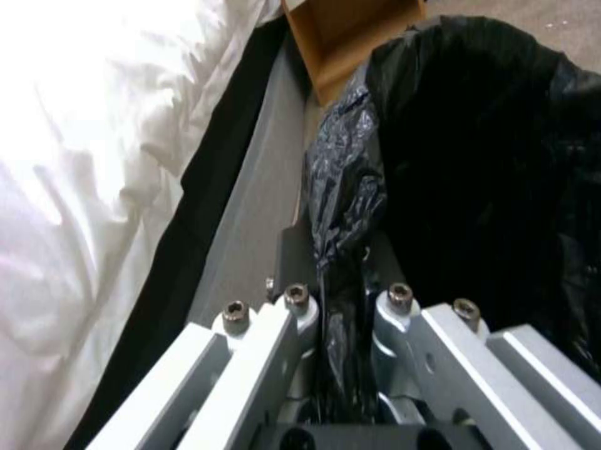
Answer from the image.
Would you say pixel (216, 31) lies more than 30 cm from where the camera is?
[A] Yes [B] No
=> A
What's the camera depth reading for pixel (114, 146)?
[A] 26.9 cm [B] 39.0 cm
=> B
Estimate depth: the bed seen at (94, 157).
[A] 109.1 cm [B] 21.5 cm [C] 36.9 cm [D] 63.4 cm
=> C
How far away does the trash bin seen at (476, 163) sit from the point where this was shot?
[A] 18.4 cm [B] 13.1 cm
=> A
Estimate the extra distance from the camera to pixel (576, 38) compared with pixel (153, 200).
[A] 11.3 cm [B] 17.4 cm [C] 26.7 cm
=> C
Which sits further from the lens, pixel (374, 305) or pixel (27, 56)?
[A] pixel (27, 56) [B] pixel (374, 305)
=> A
